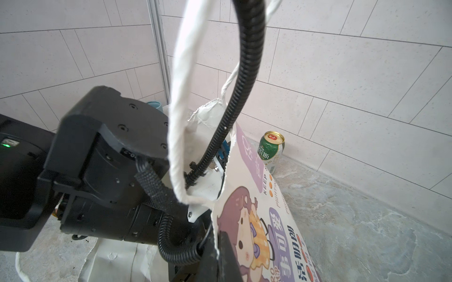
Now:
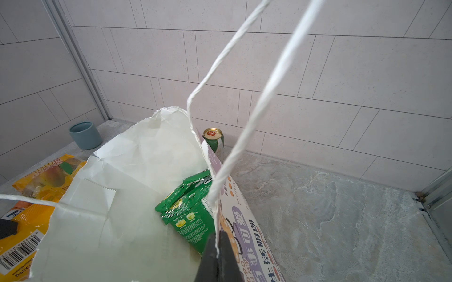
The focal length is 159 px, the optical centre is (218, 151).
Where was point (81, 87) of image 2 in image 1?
[157, 70]
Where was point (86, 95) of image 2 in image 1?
[158, 78]
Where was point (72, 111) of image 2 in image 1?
[146, 90]
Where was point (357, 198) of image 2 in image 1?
[446, 260]
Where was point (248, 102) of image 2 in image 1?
[320, 112]
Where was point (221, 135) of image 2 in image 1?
[283, 141]
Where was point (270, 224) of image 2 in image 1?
[322, 251]
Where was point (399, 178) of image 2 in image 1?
out of view
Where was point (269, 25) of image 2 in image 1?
[377, 29]
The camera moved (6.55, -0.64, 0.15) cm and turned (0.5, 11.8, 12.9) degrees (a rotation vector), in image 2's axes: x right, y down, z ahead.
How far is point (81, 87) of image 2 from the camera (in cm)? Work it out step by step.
Same point in image 1: (157, 70)
Lens distortion: small
Corrected for the turn = (157, 70) rotated by (-0.5, -11.8, -12.9) degrees = (97, 83)
Disparity in x = 97 - 81 = 16 px
Pixels from centre = 97 - 218 = -121 px
Depth = (focal length · move right - pixels from centre · move ahead) / disparity = (159 · 6.55 - (-121) · 0.15) / 16 = (1041.45 - (-18.15)) / 16 = 1059.6 / 16 = 66.2 cm
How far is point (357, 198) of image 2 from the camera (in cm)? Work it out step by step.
Same point in image 1: (446, 260)
Lens distortion: small, but non-square pixels can throw off triangulation
Estimated depth ≈ 42.7 cm
